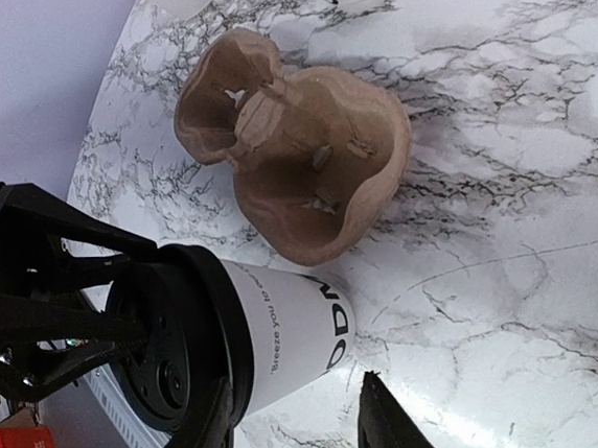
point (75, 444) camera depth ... 47.9 centimetres.
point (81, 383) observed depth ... 46.1 centimetres.
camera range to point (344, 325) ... 19.6 centimetres.
